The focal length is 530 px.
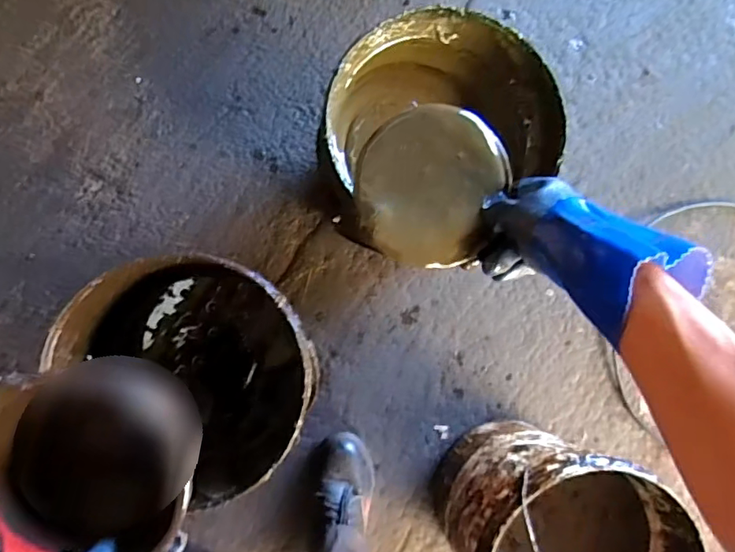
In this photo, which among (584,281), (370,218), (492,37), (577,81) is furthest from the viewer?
(577,81)

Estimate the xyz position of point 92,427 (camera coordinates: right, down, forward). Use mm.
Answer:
(-258, 142, 494)

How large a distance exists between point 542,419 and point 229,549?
664mm

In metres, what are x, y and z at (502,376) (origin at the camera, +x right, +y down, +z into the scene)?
(0.275, 0.204, 1.069)

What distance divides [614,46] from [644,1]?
0.13 meters

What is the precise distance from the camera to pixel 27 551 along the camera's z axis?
0.44m

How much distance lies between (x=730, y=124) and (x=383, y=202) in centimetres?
109.4

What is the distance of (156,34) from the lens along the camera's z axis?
102.6 centimetres

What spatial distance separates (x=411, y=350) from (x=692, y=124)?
31.72 inches

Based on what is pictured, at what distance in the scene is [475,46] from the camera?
70.2 cm

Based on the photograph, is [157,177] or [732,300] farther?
[732,300]

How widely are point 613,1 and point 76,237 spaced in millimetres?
1210

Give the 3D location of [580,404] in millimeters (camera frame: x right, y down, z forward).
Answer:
(443, 266, 1095)

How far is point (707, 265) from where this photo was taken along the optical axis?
1.272 feet

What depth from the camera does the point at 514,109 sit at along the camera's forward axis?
735 millimetres

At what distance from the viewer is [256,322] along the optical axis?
81.6 centimetres

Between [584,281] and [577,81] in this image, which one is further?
[577,81]

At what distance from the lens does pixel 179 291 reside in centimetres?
76.6

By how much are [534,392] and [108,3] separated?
1140 mm

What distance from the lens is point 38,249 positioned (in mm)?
976

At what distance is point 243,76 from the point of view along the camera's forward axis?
1033mm

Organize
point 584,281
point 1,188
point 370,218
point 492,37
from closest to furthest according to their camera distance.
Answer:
1. point 584,281
2. point 370,218
3. point 492,37
4. point 1,188

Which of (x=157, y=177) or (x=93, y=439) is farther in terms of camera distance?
(x=157, y=177)
